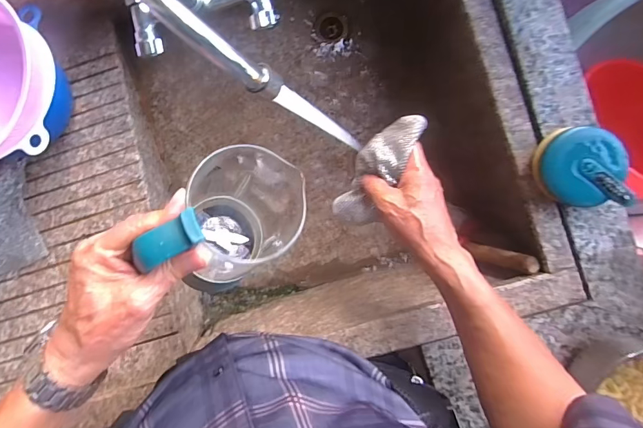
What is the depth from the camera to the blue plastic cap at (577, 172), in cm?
43.3
